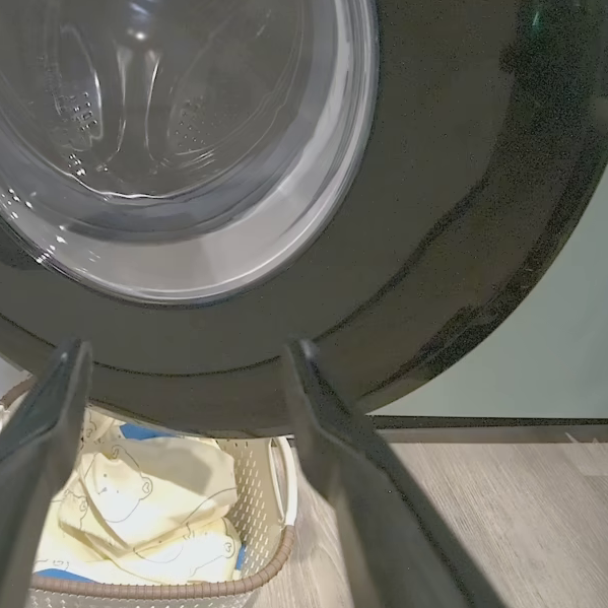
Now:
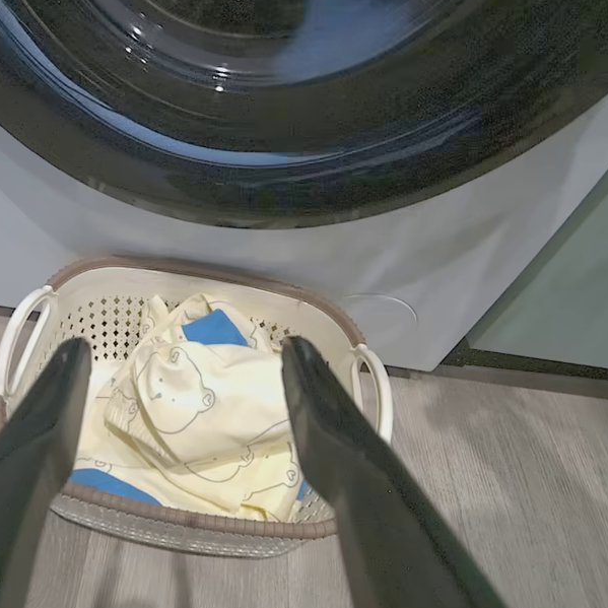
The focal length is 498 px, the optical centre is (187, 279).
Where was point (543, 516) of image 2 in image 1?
hidden
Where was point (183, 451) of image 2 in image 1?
[131, 537]
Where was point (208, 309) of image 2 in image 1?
hidden
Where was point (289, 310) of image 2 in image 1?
hidden
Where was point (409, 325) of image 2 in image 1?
hidden
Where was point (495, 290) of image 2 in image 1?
hidden
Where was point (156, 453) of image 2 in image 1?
[108, 543]
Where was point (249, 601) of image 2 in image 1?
out of view
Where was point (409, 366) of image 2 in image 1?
hidden
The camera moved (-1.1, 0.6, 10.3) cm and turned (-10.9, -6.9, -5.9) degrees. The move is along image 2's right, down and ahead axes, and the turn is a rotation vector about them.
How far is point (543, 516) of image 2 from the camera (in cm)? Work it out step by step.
In image 1: hidden, so can't triangulate
Depth by eye ~ 50.3 cm
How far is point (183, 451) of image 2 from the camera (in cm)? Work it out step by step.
In image 1: (131, 537)
Lens distortion: small
Corrected for the turn = (131, 537) rotated by (10.9, 6.9, 5.9) degrees = (174, 421)
Shift in y = 421 - 451 = -30 px
Pixels from centre = 421 - 279 = 142 px
Depth = (focal length * move down - pixels from centre * move ahead) / shift = (498 * 0.6 - 142 * 10.3) / (-30) = (298.8 - 1462.6) / (-30) = -1163.8 / (-30) = 38.8 cm
